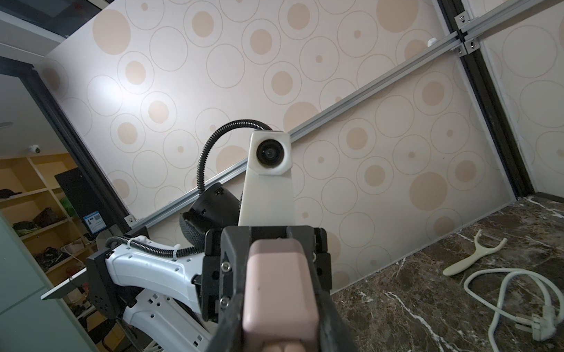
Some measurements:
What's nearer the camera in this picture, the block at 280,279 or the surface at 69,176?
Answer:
The block at 280,279.
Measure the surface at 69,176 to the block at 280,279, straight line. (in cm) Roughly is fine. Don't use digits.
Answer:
Ninety-seven centimetres.
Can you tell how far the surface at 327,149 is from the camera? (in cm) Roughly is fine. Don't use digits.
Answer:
Sixty-five centimetres.
